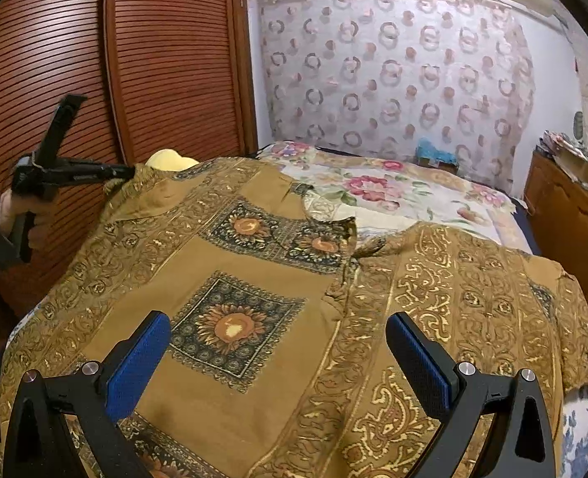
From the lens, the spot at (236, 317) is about 21.7 centimetres away.
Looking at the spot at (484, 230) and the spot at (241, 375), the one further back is the spot at (484, 230).
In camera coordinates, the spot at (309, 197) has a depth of 39.3 centimetres.
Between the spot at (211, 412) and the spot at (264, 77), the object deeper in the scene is the spot at (264, 77).
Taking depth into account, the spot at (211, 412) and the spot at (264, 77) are 238.7 centimetres apart.
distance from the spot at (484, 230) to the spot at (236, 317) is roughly 98.5 centimetres
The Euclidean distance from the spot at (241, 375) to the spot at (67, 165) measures 27.0 centimetres.
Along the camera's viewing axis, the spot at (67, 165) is 18.7 centimetres out.
